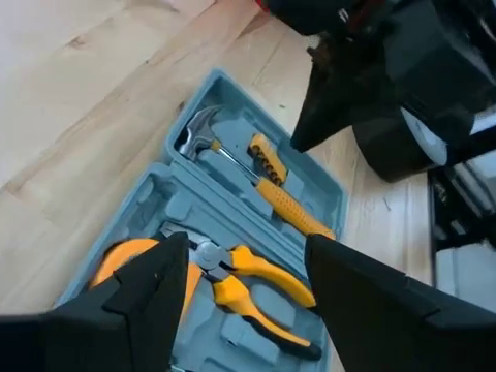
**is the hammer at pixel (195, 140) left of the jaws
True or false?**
true

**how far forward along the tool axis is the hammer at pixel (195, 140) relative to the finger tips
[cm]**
about 16.7 centimeters

